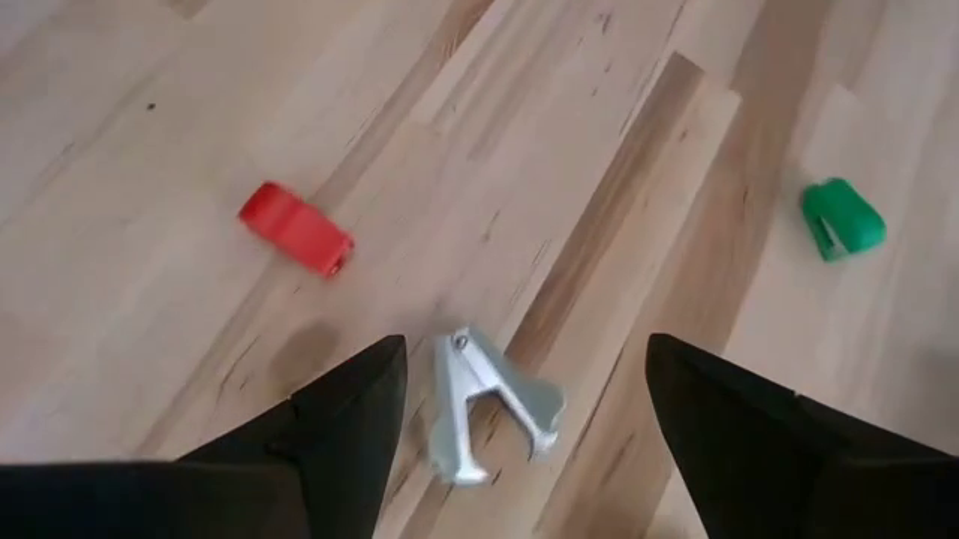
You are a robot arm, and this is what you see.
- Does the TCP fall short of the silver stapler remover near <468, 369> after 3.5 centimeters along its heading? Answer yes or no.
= Yes.
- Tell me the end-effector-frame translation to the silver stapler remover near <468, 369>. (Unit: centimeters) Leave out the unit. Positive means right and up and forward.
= [-2, -4, 6]
